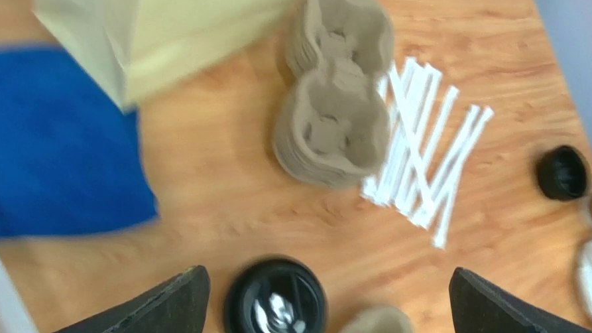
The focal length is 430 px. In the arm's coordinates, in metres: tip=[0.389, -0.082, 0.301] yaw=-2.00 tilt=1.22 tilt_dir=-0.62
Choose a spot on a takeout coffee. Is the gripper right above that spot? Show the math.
Takeout coffee: at (275, 312)
Going straight down, the gripper lands at: (186, 327)
Offset right in the picture ~ 0.049 m
Offset up in the picture ~ 0.008 m
Picture right, in the arm's axes = (cos(yaw), sin(yaw)) = (cos(-2.00), sin(-2.00)) = (-0.416, -0.909)
Picture up, in the arm's axes = (-sin(yaw), cos(yaw)) = (0.909, -0.416)
Move = offset right * picture right + offset up * picture up = 0.049 * (-0.416, -0.909) + 0.008 * (0.909, -0.416) = (-0.013, -0.048) m
Goal = tip + move = (0.389, -0.082) + (-0.013, -0.048) = (0.376, -0.130) m
Length of the move = sqrt((-0.013)**2 + (-0.048)**2) = 0.050 m
Lined up (within 0.02 m)? 0.050 >= 0.02, so no
